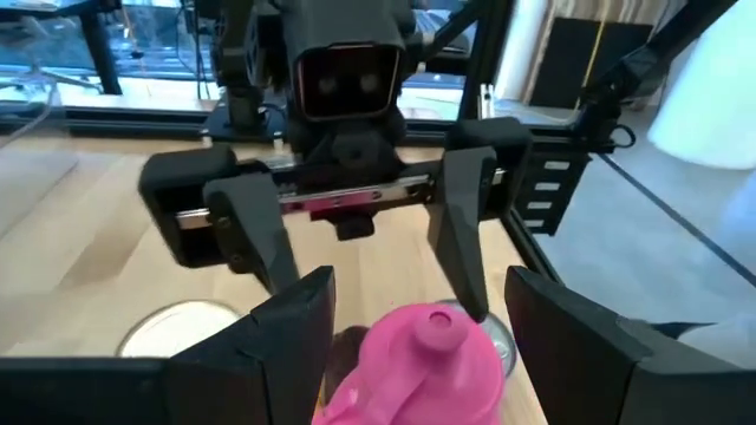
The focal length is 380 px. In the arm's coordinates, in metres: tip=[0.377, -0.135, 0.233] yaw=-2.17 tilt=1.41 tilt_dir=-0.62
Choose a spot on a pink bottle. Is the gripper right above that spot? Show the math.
Pink bottle: pixel (427, 378)
Spot straight below the gripper: (404, 329)
Offset right in the image ≈ 0.008 m
Offset up in the image ≈ -0.009 m
Image right, in the arm's axes = (cos(yaw), sin(yaw)) = (cos(-2.17), sin(-2.17)) = (-0.564, -0.826)
Image up, in the arm's axes = (-sin(yaw), cos(yaw)) = (0.826, -0.564)
Move = offset right × image right + offset up × image up = 0.008 × (-0.564, -0.826) + (-0.009) × (0.826, -0.564) = (-0.012, -0.002) m
Target = tip + move = (0.377, -0.135) + (-0.012, -0.002) = (0.365, -0.137) m
Distance to move = √((-0.012)² + (-0.002)²) = 0.012 m
Lined up (within 0.02 m)? 0.012 < 0.02, so yes
